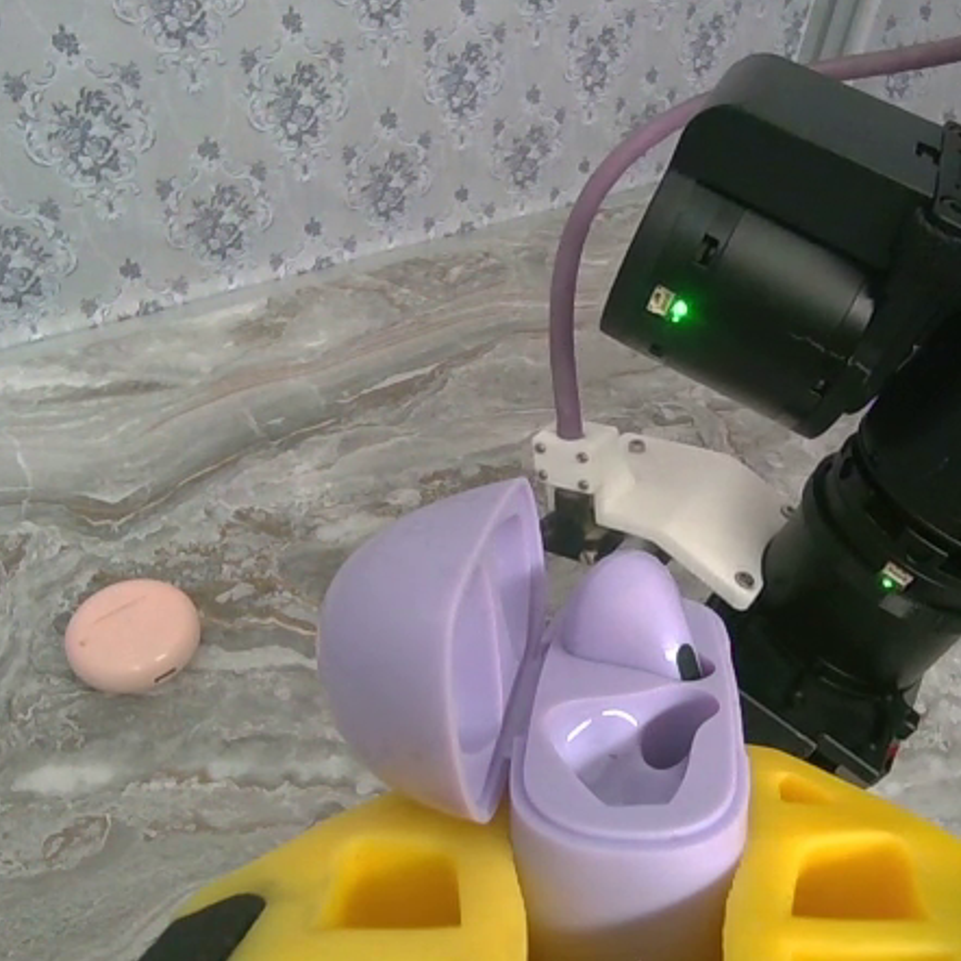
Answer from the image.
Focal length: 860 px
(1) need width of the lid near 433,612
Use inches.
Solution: roughly 0.9 in
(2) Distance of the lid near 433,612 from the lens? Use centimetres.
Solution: Roughly 7.2 cm from the viewpoint.
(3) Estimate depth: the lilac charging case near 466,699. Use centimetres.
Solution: Around 7.2 cm.
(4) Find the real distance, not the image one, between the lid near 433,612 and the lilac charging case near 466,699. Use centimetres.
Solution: Just about 0.8 cm.
